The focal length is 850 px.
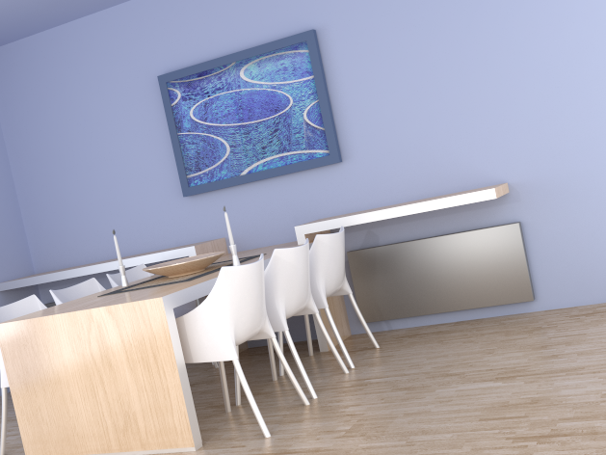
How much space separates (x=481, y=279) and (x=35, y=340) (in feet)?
9.32

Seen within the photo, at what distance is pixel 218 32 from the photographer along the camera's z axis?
6.11m

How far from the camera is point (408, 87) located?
5.64m

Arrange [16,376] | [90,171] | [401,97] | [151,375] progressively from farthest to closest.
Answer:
[90,171]
[401,97]
[16,376]
[151,375]

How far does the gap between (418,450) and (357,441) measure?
34 centimetres

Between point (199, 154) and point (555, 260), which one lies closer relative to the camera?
point (555, 260)

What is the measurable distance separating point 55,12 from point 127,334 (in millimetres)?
3256

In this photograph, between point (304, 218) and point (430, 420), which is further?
point (304, 218)

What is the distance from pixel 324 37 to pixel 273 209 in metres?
1.24

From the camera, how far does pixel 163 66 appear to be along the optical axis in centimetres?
631

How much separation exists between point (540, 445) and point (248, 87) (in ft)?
12.0

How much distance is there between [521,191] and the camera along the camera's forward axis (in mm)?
5447

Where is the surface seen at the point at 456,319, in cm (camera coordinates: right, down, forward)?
(101, 61, 570)

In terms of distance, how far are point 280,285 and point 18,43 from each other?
3.64 metres

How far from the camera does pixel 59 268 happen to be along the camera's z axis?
22.6 ft

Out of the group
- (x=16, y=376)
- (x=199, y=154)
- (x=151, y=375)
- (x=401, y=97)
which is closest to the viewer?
(x=151, y=375)

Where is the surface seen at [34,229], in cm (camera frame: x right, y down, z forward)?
(-221, 2, 694)

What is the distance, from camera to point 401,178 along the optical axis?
18.8 ft

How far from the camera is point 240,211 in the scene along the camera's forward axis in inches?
244

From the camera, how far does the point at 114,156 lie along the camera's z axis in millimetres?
6564

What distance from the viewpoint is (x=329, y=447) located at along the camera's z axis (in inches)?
137

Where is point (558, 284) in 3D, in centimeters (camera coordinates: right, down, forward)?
(160, 36, 543)

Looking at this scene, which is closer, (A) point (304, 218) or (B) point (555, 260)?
(B) point (555, 260)
